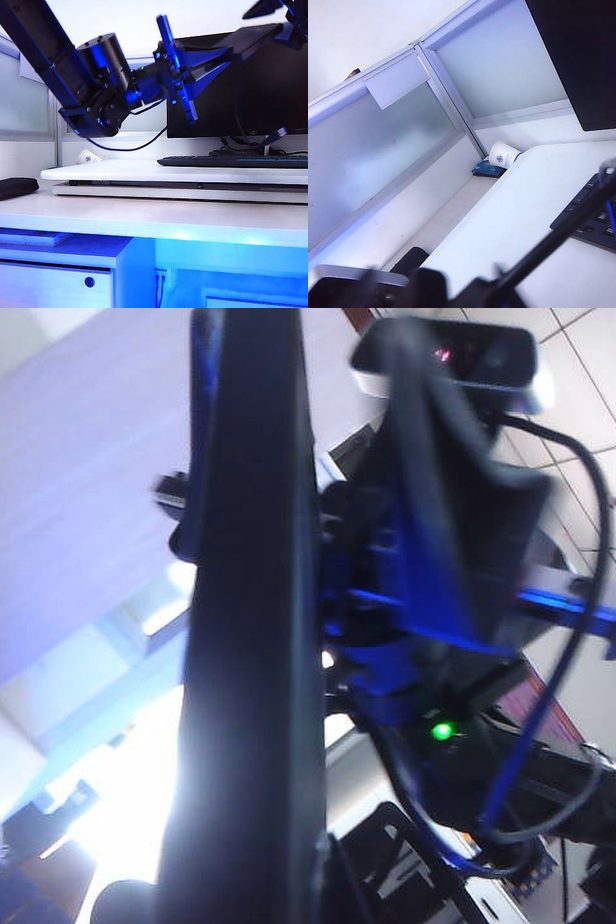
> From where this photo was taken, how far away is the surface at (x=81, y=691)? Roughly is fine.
629mm
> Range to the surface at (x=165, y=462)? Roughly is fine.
506mm
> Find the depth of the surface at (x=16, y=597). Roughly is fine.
500mm
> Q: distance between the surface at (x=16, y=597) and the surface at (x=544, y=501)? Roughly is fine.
458mm
